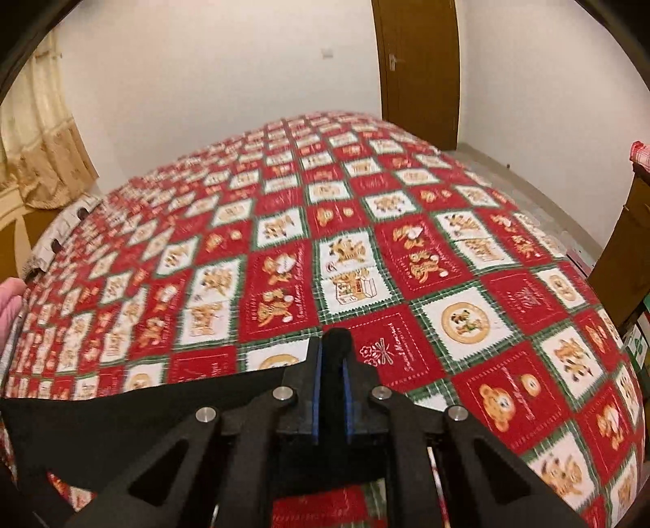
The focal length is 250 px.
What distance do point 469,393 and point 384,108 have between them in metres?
2.33

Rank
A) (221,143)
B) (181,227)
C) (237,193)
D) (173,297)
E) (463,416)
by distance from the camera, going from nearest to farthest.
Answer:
(463,416), (173,297), (181,227), (237,193), (221,143)

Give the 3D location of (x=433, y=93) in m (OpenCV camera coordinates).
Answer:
(1.004, -1.767, 1.715)

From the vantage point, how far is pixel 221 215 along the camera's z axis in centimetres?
45.5

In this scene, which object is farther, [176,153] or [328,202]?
[176,153]

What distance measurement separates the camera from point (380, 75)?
5.189 ft

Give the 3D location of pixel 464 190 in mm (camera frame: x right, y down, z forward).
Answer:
(271, -177, 419)

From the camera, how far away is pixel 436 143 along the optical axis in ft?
6.93

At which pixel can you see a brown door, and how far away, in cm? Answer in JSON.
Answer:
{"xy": [419, 73], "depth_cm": 156.4}

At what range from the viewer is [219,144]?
1.01 meters

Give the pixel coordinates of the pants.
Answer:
(122, 423)

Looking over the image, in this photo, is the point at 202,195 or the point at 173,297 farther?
the point at 202,195

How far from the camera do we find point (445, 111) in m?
1.86

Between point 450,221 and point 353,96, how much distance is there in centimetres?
199.6

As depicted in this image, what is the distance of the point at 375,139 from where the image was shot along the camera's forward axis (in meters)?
0.63

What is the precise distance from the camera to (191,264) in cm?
36.6

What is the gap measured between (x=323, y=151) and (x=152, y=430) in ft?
2.26

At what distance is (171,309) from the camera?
0.31 meters

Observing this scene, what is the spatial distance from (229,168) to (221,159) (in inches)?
6.88
